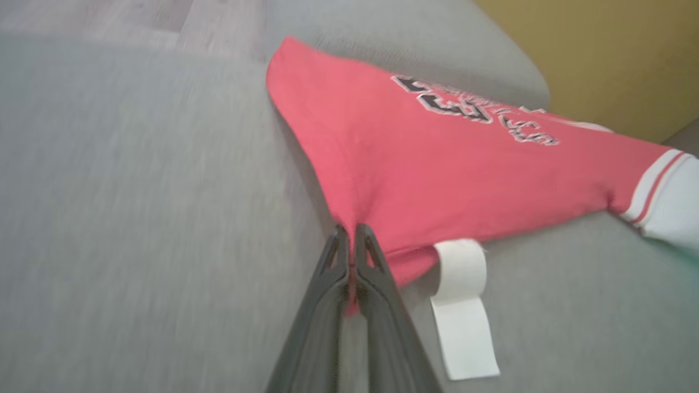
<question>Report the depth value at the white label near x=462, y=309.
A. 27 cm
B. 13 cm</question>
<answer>B</answer>
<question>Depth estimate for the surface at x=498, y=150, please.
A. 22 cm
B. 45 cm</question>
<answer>A</answer>
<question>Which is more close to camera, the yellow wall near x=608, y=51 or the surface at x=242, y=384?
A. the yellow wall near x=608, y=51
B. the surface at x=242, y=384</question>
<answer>B</answer>
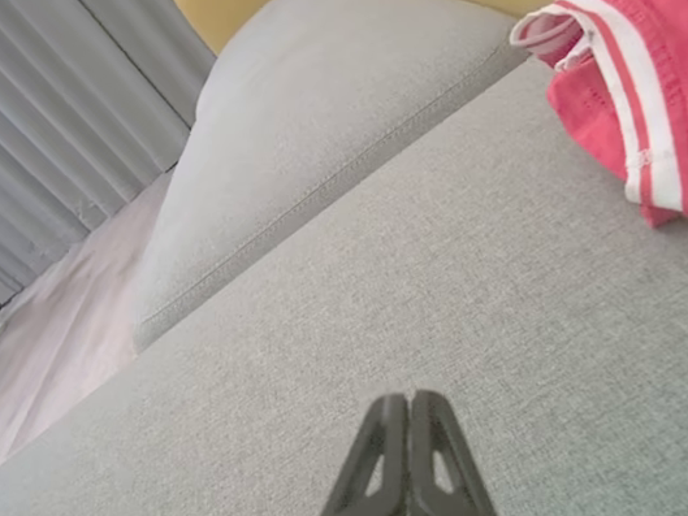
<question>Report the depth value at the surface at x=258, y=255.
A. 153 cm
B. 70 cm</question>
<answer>B</answer>
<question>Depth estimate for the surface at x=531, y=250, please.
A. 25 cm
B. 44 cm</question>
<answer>A</answer>
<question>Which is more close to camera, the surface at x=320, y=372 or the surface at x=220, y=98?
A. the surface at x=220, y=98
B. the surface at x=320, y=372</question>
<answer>B</answer>
